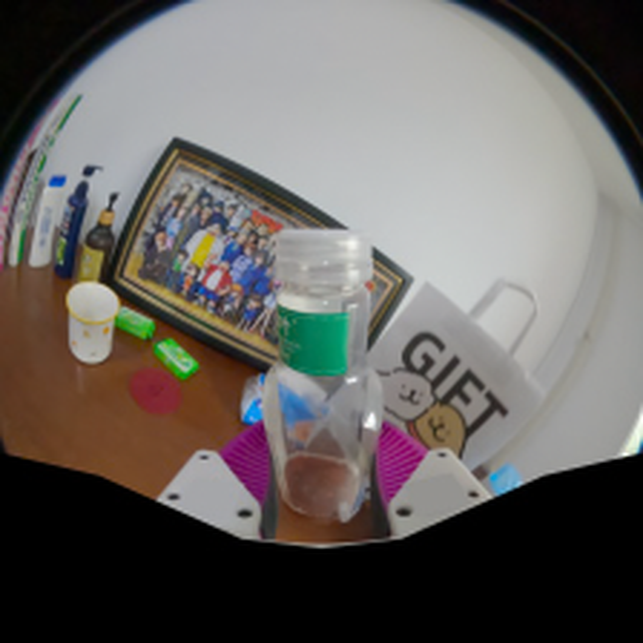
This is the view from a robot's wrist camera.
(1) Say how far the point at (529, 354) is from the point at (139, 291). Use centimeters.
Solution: 145.7 cm
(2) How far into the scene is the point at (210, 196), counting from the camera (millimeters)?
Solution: 407 mm
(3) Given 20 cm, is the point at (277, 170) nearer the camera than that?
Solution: no
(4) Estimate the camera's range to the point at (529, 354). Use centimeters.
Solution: 87.6 cm
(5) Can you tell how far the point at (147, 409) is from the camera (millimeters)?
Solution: 275 mm
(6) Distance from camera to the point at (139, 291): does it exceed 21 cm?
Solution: yes
